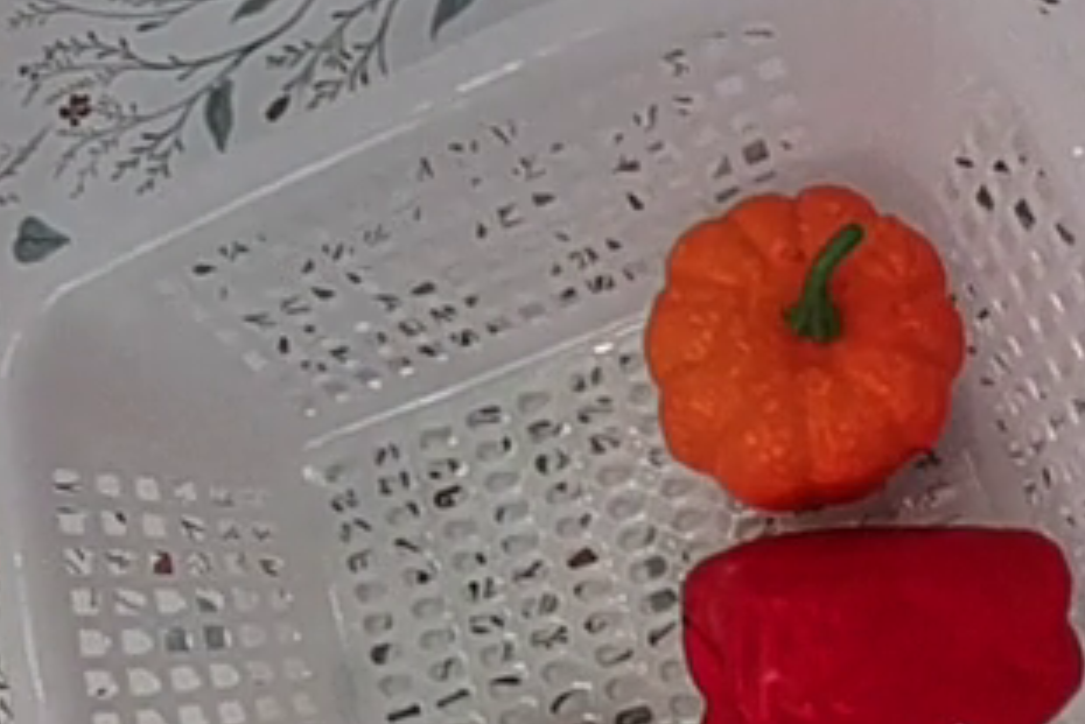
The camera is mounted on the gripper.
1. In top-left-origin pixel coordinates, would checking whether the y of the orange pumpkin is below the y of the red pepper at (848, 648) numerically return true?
Yes.
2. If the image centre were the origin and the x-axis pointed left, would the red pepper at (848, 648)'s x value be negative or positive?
Negative.
